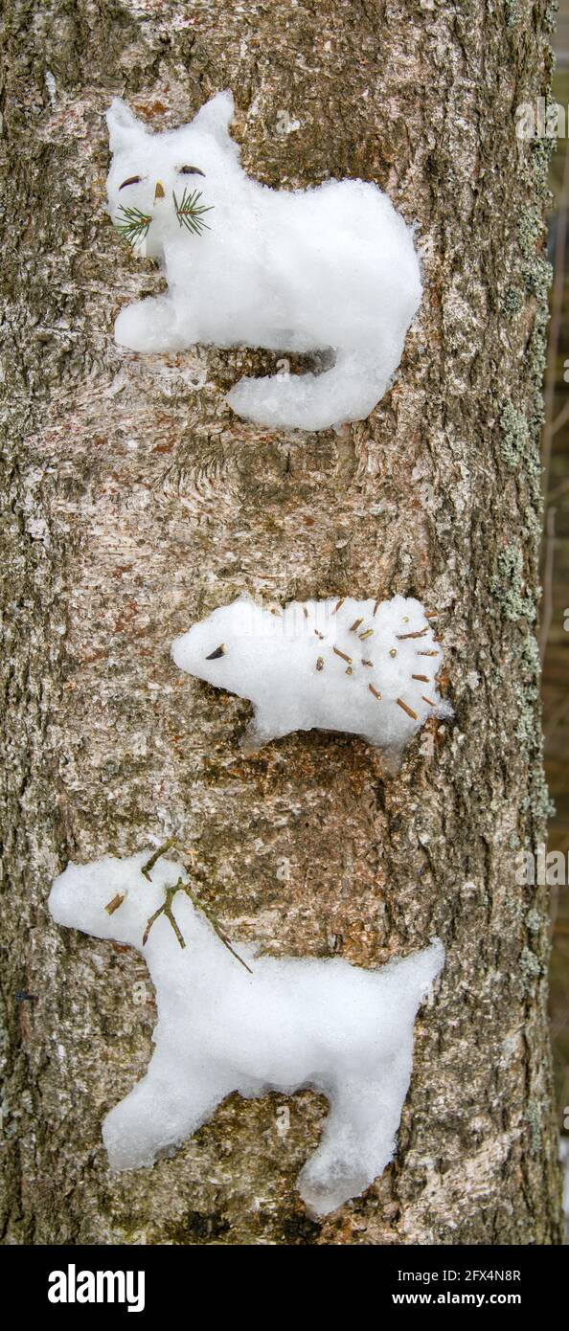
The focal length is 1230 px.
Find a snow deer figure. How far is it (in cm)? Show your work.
Location: (252, 1026)
Edges: (50, 896), (396, 1122)
Apparent size = √((396 − 50)² + (1122 − 896)²) = 413 px
Actual size ≈ 27.0 cm
Distance from the camera = focal length × actual size ÷ apparent size = 1230 × 27.0 ÷ 413 = 80.4 cm
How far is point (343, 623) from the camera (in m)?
0.787
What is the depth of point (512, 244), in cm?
84.1
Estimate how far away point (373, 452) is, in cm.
79.0
